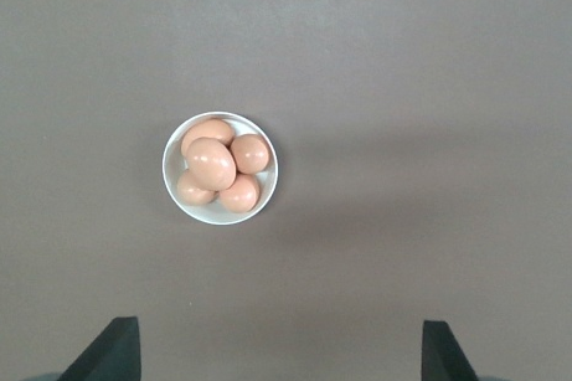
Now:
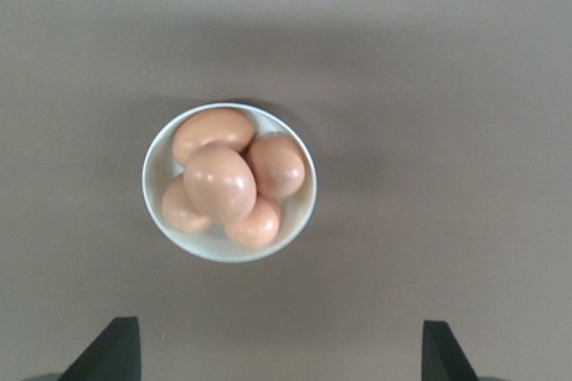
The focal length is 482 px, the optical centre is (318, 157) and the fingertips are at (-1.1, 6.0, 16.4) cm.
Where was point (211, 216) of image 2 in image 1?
[208, 189]
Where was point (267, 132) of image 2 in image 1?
[244, 133]
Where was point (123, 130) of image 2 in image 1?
[150, 144]
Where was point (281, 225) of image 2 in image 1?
[259, 196]
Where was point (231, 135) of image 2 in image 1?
[219, 136]
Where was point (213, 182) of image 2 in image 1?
[205, 161]
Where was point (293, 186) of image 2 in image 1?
[261, 164]
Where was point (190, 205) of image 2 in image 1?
[195, 184]
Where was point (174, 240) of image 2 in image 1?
[186, 211]
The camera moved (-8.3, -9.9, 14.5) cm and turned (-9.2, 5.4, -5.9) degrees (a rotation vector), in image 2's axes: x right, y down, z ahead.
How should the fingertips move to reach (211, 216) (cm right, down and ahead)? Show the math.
Match in image 1: (208, 189)
Lens distortion: small
Without the rotation = (208, 189) rotated by (9.2, -5.4, 5.9) degrees = (160, 97)
Disparity in y = 97 - 216 = -119 px
Pixels from centre = 97 - 157 = -60 px
Depth = (focal length * move down - pixels from centre * move ahead) / disparity = (482 * (-9.9) - (-60) * 14.5) / (-119) = (-4771.8 - (-870)) / (-119) = -3901.8 / (-119) = 32.8 cm
Right of the camera = (x - centre x) * depth / focal length = (211 - 318) * 32.8 / 482 = -7.3 cm
Down from the camera = (y - centre y) * depth / focal length = (216 - 157) * 32.8 / 482 = 4.0 cm
Offset = (right, down, depth) - fingertips = (-7.3, 4.0, 32.8) - (-1.1, 6.0, 16.4) = (-6.2, -2.0, 16.4) cm
Is that point where the fingertips would close? no
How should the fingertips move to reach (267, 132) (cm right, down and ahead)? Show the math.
Match in image 1: (244, 133)
Lens distortion: small
Without the rotation = (244, 133) rotated by (9.2, -5.4, 5.9) degrees = (202, 43)
Disparity in y = 43 - 132 = -89 px
Pixels from centre = 43 - 157 = -114 px
Depth = (focal length * move down - pixels from centre * move ahead) / disparity = (482 * (-9.9) - (-114) * 14.5) / (-89) = (-4771.8 - (-1653)) / (-89) = -3118.8 / (-89) = 35.0 cm
Right of the camera = (x - centre x) * depth / focal length = (267 - 318) * 35.0 / 482 = -3.7 cm
Down from the camera = (y - centre y) * depth / focal length = (132 - 157) * 35.0 / 482 = -1.8 cm
Offset = (right, down, depth) - fingertips = (-3.7, -1.8, 35.0) - (-1.1, 6.0, 16.4) = (-2.6, -7.8, 18.6) cm
Is that point where the fingertips would close? no
